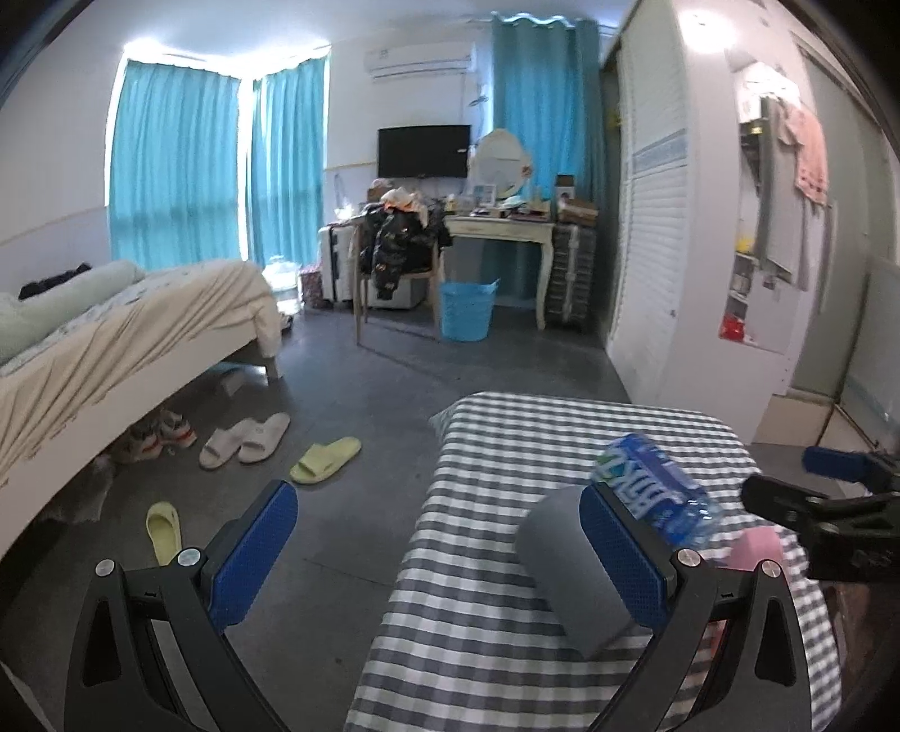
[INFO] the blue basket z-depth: 186 cm.
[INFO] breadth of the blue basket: 29 cm.
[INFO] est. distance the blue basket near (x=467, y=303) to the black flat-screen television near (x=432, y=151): 135 cm.
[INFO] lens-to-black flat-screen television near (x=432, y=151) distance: 216 cm.
